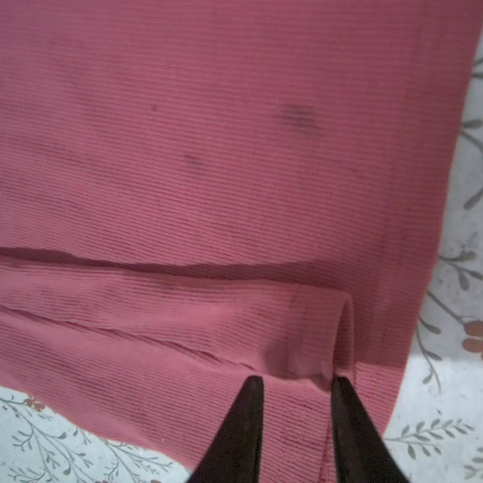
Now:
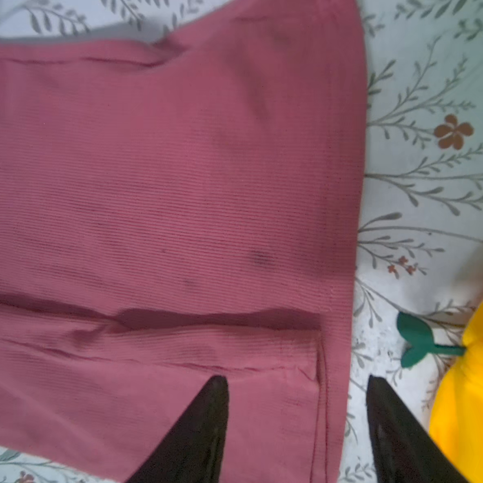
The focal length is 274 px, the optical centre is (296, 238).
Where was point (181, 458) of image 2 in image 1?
on the gripper
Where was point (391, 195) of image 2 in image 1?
out of view
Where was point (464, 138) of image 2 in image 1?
out of view
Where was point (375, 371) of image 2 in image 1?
out of view
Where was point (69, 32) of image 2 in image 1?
out of view
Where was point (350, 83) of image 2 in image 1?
out of view
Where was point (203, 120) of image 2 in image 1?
out of view
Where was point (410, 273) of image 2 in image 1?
out of view
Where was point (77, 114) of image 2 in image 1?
out of view
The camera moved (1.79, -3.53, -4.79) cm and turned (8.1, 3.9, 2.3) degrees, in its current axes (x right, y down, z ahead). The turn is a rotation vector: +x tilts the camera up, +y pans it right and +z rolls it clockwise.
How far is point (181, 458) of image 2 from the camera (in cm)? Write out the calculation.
In image 1: it moves with the camera, so can't triangulate
Depth ≈ 6.2 cm
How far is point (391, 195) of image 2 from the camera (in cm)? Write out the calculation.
In image 1: out of view, so can't triangulate
Depth ≈ 12.8 cm
